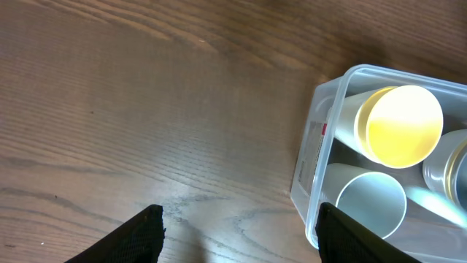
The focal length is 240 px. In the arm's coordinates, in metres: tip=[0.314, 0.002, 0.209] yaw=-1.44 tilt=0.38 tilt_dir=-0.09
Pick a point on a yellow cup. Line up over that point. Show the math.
Yellow cup: at (399, 123)
Where the gripper would land: (220, 142)
Gap right in the picture ≈ 0.173 m
Gap up in the picture ≈ 0.033 m
Picture right, in the arm's axes = (cos(yaw), sin(yaw)) = (cos(-1.44), sin(-1.44)) = (0.130, -0.991)
Picture up, in the arm's axes = (-sin(yaw), cos(yaw)) = (0.991, 0.130)
Move = gap right · picture right + gap up · picture up = 0.173 · (0.130, -0.991) + 0.033 · (0.991, 0.130) = (0.055, -0.167) m
Goal = tip + move = (0.314, 0.002) + (0.055, -0.167) = (0.369, -0.165) m
Length of the move = √(0.055² + (-0.167)²) = 0.176 m
Lined up before moving (within 0.02 m)? 0.176 ≥ 0.02, so no
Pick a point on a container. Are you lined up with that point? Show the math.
Container: at (427, 237)
Where the gripper would land: (220, 142)
Gap right in the picture ≈ 0.311 m
Gap up in the picture ≈ -0.143 m
Picture right, in the arm's axes = (cos(yaw), sin(yaw)) = (cos(-1.44), sin(-1.44)) = (0.130, -0.991)
Picture up, in the arm's axes = (-sin(yaw), cos(yaw)) = (0.991, 0.130)
Move = gap right · picture right + gap up · picture up = 0.311 · (0.130, -0.991) + (-0.143) · (0.991, 0.130) = (-0.101, -0.327) m
Goal = tip + move = (0.314, 0.002) + (-0.101, -0.327) = (0.213, -0.325) m
Length of the move = √((-0.101)² + (-0.327)²) = 0.342 m
Lined up (within 0.02 m)? 0.342 ≥ 0.02, so no
